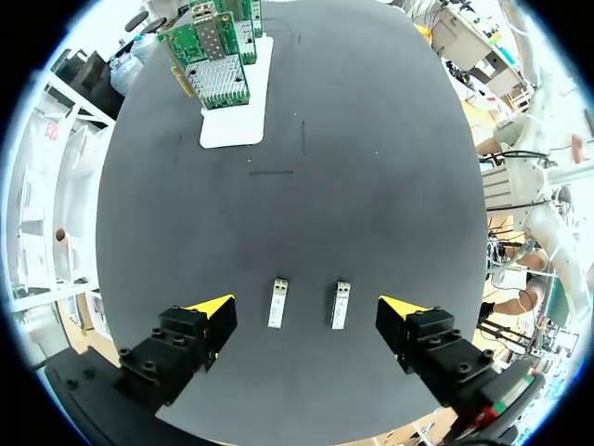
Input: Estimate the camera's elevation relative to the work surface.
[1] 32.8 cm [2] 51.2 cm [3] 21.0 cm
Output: [3] 21.0 cm
